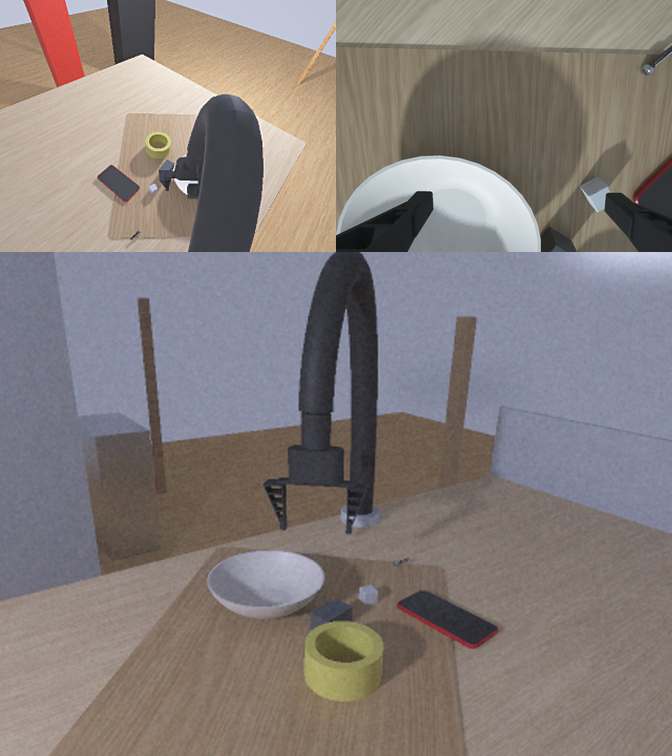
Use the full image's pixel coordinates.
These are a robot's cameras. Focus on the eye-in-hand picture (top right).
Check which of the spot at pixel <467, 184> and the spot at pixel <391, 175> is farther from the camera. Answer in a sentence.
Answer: Comparing how far the spot at pixel <467, 184> and the spot at pixel <391, 175> are from the camera, the farther is the spot at pixel <467, 184>.
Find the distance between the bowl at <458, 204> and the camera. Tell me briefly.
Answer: The scene depth at the bowl at <458, 204> is 214 mm.
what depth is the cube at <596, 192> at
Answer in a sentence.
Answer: Seen from the camera, the cube at <596, 192> lies at a depth of 196 mm.
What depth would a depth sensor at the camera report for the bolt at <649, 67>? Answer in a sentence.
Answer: From where the picture was taken, the bolt at <649, 67> is about 187 mm away.
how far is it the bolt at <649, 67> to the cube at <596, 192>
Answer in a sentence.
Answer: Measured point to point, the bolt at <649, 67> and the cube at <596, 192> are 135 mm apart.
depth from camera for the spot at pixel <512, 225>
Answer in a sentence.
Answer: Measured from the camera, the spot at pixel <512, 225> is 205 mm away.
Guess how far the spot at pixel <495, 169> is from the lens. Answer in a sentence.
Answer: From the viewpoint of this photo, the spot at pixel <495, 169> is 213 mm away.
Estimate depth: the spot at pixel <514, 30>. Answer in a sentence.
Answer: The estimated depth of the spot at pixel <514, 30> from the camera is 190 mm.
